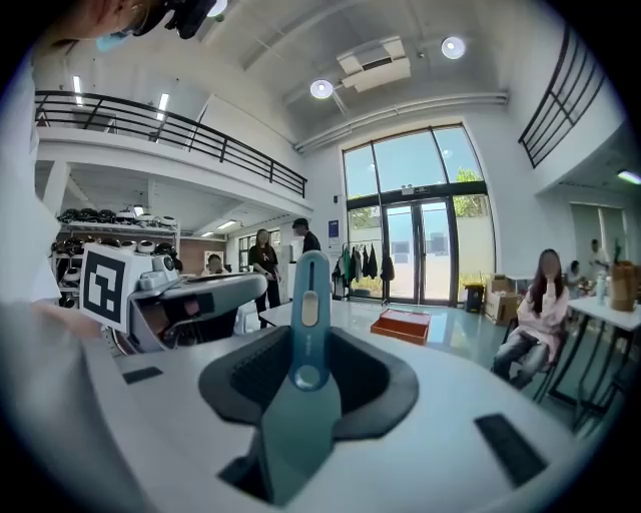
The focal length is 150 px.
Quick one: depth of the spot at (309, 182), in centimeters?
about 440.6 centimeters
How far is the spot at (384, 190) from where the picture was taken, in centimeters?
about 347.0 centimeters
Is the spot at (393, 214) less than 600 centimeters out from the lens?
yes
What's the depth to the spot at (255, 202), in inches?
about 122.2 inches
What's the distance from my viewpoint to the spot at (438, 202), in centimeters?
about 273.5 centimeters
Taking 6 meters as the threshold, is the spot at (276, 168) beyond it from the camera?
no
